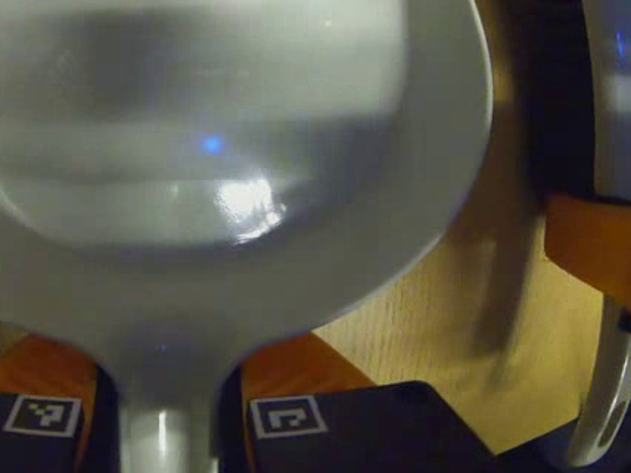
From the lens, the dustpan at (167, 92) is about 14 cm away.
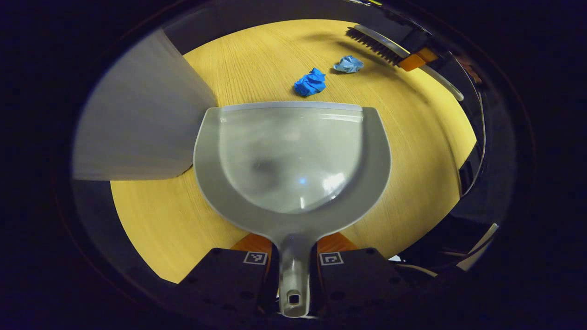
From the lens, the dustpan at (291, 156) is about 16 cm away.
